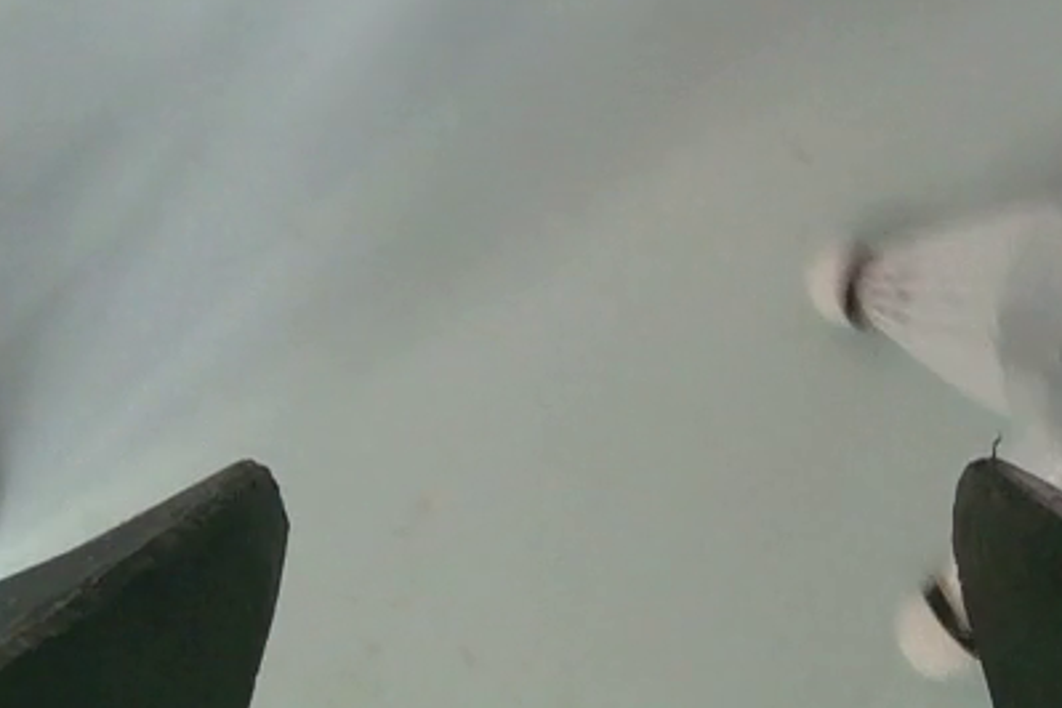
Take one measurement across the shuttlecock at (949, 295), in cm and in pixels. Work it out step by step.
Physical span ≈ 5.5 cm
Edge pixels: (934, 227), (974, 401)
Span in pixels = sqrt((974 - 934)^2 + (401 - 227)^2) = 179 px
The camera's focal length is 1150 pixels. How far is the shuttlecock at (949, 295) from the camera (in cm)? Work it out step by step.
Distance from the camera = focal length * physical span / span in pixels = 1150 * 5.5 / 179 = 35.3 cm
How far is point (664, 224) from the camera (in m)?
0.427
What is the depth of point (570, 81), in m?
0.462
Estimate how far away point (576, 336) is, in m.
0.424
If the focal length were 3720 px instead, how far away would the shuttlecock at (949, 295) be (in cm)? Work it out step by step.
Distance from the camera = focal length * physical span / span in pixels = 3720 * 5.5 / 179 = 114.3 cm
